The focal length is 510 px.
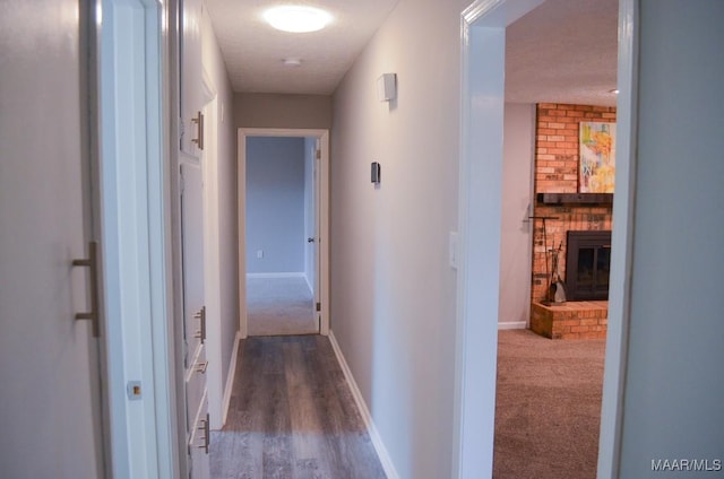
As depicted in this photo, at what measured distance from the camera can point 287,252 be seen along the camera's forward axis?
8.88 metres

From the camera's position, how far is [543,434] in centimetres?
311

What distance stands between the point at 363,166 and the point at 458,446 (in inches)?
85.6

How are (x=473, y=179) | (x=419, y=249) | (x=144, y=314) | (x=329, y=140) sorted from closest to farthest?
(x=144, y=314)
(x=473, y=179)
(x=419, y=249)
(x=329, y=140)

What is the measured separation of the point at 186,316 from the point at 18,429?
3.20 feet

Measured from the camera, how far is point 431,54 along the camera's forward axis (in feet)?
6.63

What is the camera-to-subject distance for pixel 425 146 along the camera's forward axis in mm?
2113

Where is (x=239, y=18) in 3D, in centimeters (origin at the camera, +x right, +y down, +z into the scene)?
(-67, -120, 277)

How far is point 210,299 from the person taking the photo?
304 centimetres

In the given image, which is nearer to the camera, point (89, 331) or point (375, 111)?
point (89, 331)

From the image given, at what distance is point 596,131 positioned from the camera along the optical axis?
5383 millimetres

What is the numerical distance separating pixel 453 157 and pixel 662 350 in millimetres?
1074

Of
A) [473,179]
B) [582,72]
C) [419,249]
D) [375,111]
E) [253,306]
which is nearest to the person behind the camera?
[473,179]

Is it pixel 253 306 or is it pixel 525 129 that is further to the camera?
pixel 253 306

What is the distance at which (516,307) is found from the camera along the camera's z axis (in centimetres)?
553

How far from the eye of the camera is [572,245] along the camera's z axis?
543 cm

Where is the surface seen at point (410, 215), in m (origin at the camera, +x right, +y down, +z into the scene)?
(0.22, -0.11, 2.37)

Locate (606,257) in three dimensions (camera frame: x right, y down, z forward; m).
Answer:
(2.62, 0.19, 5.45)

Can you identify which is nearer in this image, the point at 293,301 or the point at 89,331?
the point at 89,331

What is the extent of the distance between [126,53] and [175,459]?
1.15 m

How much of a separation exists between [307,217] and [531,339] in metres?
4.49

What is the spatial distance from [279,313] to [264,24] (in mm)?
4116

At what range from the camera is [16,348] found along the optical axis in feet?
2.16
